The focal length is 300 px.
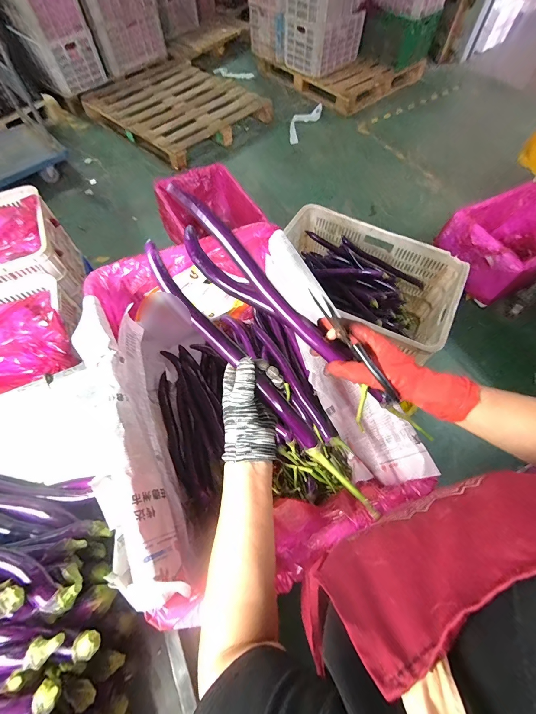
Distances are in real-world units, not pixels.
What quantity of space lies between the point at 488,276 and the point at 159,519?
1.720 meters

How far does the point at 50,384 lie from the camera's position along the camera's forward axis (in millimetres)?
578

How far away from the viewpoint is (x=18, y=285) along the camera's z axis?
101.4cm

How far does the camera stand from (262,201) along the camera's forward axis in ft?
6.639

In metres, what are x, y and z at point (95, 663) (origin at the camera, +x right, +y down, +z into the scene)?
(-0.203, 0.360, 0.355)

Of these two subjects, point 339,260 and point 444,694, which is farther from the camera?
point 339,260

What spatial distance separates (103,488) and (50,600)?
0.128 m

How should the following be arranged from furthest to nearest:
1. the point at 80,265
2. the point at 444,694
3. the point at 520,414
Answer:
the point at 80,265 → the point at 520,414 → the point at 444,694

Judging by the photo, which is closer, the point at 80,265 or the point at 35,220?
the point at 35,220

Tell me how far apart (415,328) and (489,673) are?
117.0 cm

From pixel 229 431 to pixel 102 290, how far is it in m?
0.425

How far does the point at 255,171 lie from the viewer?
205.7 cm

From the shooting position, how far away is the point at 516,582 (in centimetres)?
17.6

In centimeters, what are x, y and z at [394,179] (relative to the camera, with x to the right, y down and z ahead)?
(87.3, -122.9, 209.0)

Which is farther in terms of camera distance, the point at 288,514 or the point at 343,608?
the point at 288,514

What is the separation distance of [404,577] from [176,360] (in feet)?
2.336

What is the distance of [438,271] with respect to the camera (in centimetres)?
101.2

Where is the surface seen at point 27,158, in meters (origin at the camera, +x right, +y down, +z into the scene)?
(-1.575, -1.300, 1.980)

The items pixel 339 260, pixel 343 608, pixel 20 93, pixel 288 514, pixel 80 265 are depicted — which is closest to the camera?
pixel 343 608

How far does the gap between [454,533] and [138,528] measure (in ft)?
1.212

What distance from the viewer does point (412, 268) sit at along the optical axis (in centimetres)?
105.6

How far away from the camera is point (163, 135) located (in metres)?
2.075

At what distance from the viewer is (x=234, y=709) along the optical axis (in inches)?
8.84
